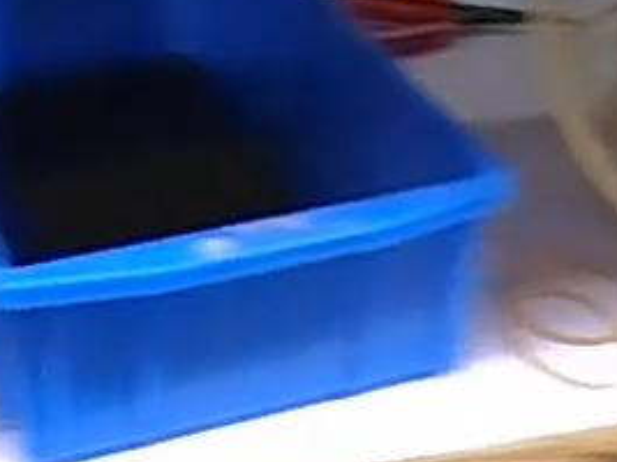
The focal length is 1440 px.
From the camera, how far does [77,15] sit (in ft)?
1.57

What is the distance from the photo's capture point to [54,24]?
1.559 ft

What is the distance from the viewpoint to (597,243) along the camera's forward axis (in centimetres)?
43.9

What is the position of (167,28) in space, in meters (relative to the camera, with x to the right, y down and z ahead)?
(-0.048, -0.069, 0.485)

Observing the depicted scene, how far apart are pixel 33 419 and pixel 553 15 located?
0.18 m

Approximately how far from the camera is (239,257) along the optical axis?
0.33 m

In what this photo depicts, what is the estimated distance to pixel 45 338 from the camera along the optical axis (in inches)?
12.96

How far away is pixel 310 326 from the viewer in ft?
1.18

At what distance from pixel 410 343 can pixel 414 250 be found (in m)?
0.03

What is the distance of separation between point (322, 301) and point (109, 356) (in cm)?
5.4

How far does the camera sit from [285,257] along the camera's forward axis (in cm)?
33.5

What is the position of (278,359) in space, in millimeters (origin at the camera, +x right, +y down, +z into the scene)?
(-8, 32, 363)

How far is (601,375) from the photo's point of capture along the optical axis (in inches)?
15.38

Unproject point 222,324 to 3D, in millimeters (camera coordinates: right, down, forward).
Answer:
(-21, 22, 346)

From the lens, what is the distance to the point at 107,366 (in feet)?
1.11
